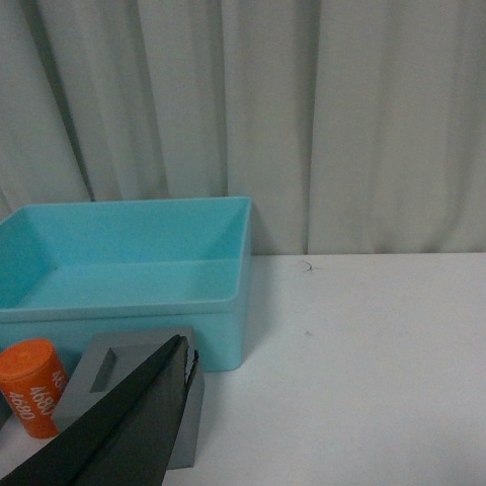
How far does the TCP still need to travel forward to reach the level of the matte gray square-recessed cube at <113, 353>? 183 mm.
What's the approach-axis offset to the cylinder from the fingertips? Still 157 mm.
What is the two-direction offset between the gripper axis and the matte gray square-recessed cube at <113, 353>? You'd move 175 mm left and 189 mm down.
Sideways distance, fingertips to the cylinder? Something like 234 mm left.
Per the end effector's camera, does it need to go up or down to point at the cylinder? Go down.
